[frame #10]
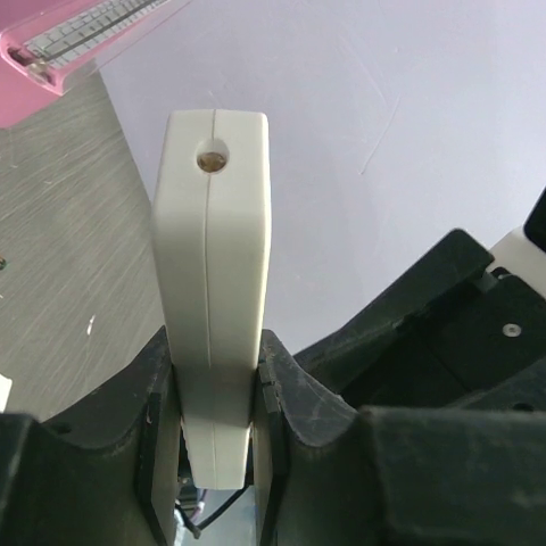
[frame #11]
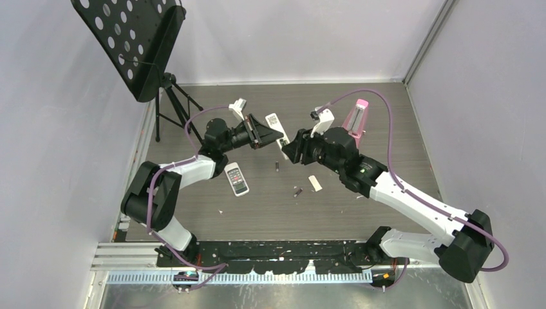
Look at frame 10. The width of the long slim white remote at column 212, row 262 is 1.9 cm.
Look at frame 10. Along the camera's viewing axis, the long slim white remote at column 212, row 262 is 8.4 cm out.
